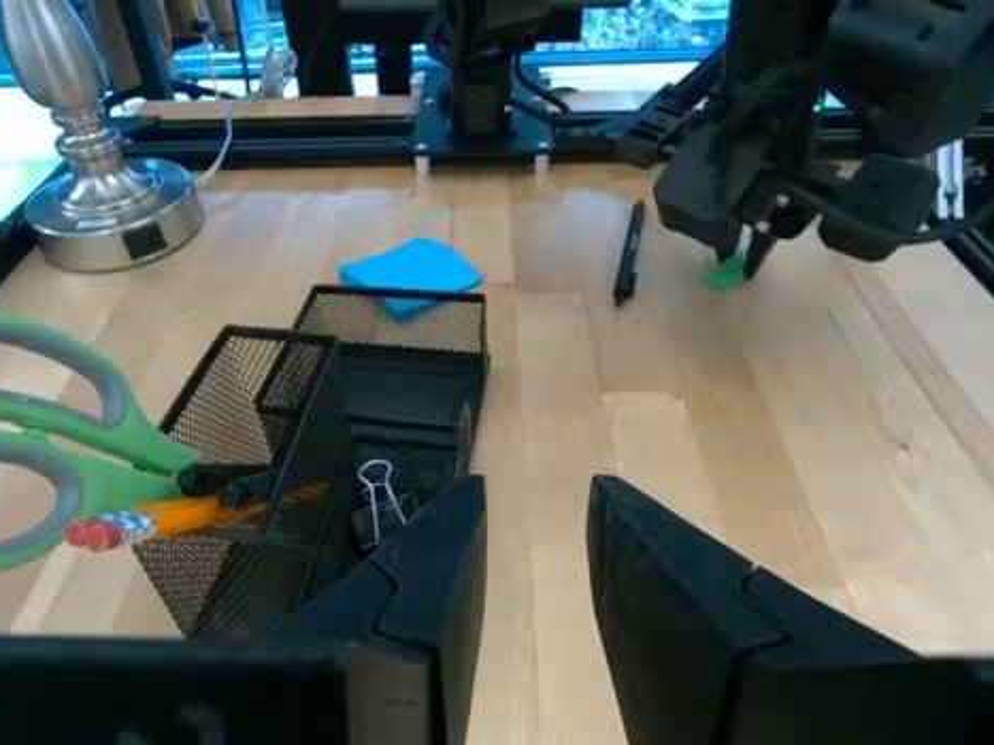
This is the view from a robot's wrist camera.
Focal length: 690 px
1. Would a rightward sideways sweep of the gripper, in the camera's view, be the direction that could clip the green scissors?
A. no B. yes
A
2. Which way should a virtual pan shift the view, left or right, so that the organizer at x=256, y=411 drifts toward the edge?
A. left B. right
B
